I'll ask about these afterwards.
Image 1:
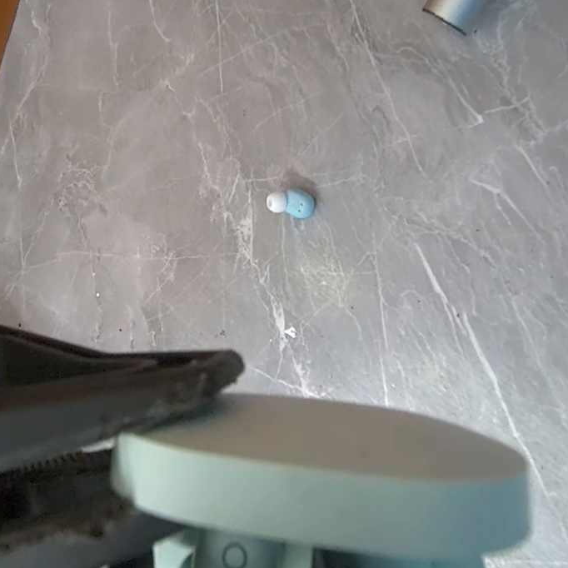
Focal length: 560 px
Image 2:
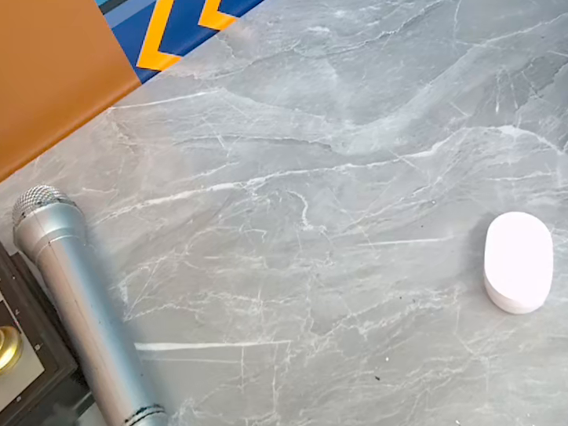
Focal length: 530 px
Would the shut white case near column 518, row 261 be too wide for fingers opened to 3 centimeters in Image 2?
Yes.
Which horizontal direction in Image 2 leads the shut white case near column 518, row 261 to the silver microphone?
left
